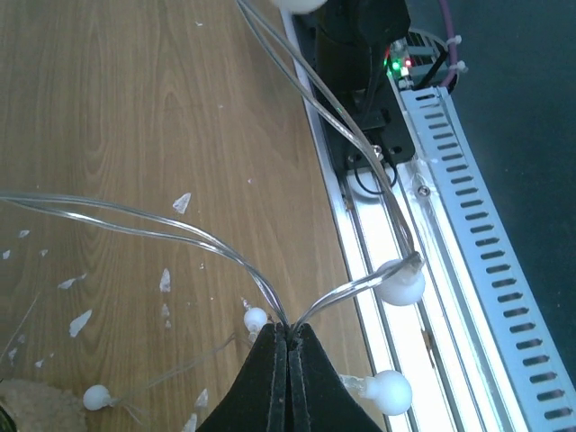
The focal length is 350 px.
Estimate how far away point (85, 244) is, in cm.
29.0
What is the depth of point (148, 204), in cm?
30.0
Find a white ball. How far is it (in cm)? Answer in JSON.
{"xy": [96, 398], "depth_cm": 24.7}
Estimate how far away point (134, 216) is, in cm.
29.7
